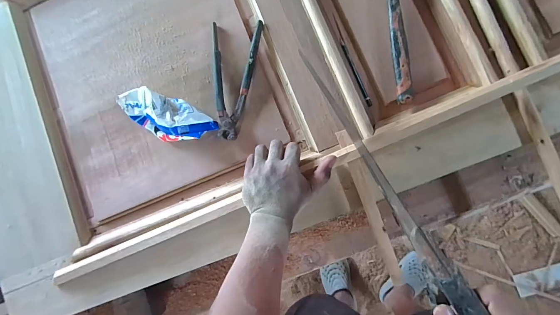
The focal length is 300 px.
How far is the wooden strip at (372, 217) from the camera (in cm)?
46.8
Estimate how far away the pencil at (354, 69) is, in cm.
51.1
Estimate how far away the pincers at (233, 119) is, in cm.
53.4
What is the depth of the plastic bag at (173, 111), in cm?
52.9
